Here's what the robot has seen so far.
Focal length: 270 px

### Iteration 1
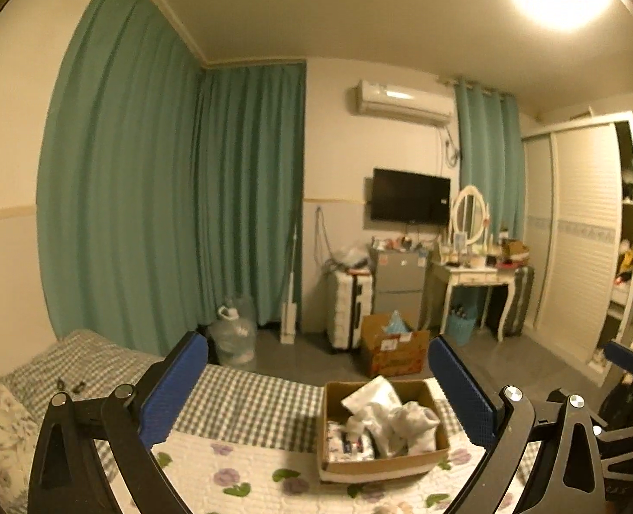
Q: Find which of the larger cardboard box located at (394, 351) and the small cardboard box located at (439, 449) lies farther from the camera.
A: the larger cardboard box
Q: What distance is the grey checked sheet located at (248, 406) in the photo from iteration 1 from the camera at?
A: 0.52 metres

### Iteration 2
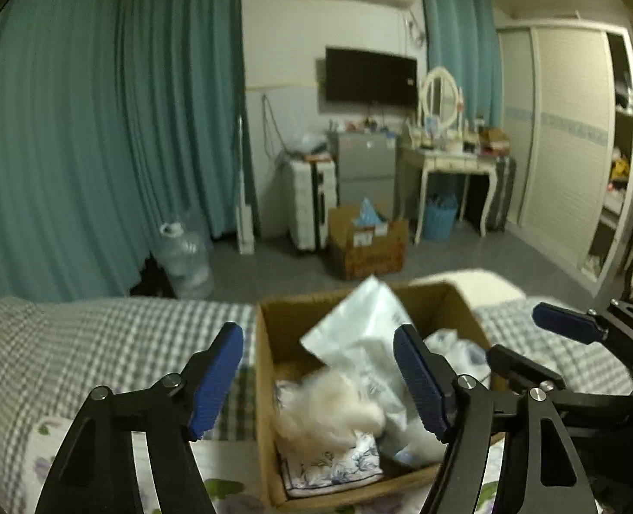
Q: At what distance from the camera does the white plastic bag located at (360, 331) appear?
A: 0.23 metres
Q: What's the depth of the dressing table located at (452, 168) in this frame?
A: 1.64 metres
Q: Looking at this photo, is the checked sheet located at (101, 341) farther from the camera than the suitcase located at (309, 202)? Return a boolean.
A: false
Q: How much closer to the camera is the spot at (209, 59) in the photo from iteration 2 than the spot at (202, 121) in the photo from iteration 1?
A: 0.51 metres
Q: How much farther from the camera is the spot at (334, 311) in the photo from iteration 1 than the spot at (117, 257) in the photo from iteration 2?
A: 0.61 metres
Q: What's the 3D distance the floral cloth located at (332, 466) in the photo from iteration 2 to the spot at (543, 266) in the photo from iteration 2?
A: 2.29 metres
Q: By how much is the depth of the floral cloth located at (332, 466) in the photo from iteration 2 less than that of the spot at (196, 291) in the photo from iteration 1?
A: 1.95 metres
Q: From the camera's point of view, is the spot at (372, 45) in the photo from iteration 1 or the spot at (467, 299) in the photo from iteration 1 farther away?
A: the spot at (467, 299) in the photo from iteration 1
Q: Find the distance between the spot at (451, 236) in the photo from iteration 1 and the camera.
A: 2.16 metres
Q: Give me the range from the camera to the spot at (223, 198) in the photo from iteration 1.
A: 2.12 metres
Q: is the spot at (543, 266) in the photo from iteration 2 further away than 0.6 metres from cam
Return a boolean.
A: true
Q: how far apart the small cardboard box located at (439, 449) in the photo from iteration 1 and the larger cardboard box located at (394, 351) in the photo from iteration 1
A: 1.31 metres
